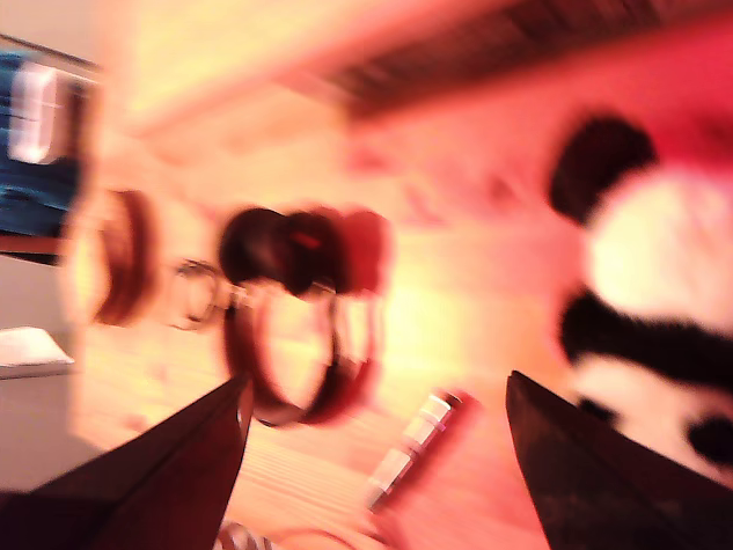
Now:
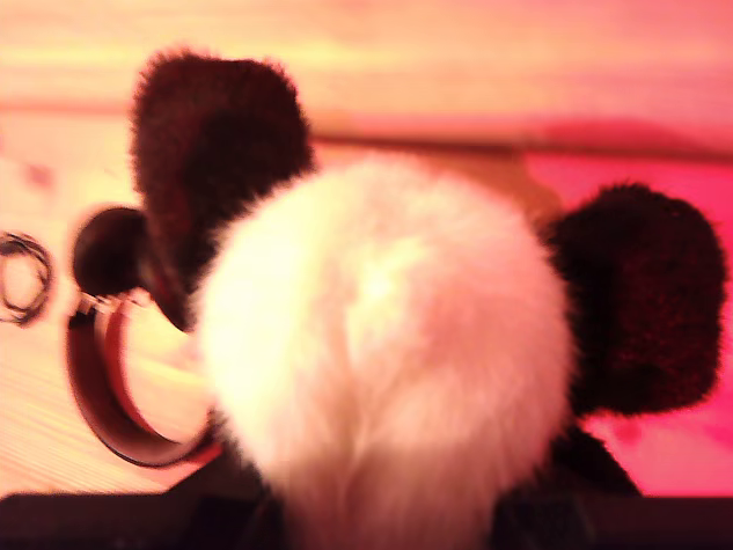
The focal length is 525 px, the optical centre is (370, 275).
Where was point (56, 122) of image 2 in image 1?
[213, 165]
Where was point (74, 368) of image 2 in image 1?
[231, 354]
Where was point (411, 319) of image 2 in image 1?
out of view
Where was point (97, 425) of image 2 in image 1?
hidden
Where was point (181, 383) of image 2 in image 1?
[309, 356]
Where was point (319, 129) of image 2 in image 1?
hidden
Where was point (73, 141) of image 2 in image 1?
[225, 177]
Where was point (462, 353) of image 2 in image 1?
out of view
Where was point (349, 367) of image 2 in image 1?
out of view
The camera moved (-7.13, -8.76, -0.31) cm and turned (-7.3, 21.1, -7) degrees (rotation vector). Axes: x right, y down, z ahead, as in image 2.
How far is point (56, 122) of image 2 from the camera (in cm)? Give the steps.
Same point in image 1: (213, 165)
Lens distortion: small
Corrected for the turn = (213, 165) rotated by (7.3, -21.1, 7) degrees = (-25, 23)
Shift in y = 23 - 122 = -99 px
Pixels from centre = 23 - 275 = -252 px
Depth = (focal length * move down - pixels from centre * move ahead) / shift = (525 * (-8.76) - (-252) * (-0.31)) / (-99) = (-4599 - 78.12) / (-99) = -4677.12 / (-99) = 47.2 cm
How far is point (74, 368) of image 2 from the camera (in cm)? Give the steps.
Same point in image 1: (231, 354)
Lens distortion: small
Corrected for the turn = (231, 354) rotated by (7.3, -21.1, 7) degrees = (-14, 261)
Shift in y = 261 - 368 = -107 px
Pixels from centre = 261 - 275 = -14 px
Depth = (focal length * move down - pixels from centre * move ahead) / shift = (525 * (-8.76) - (-14) * (-0.31)) / (-107) = (-4599 - 4.34) / (-107) = -4603.34 / (-107) = 43.0 cm
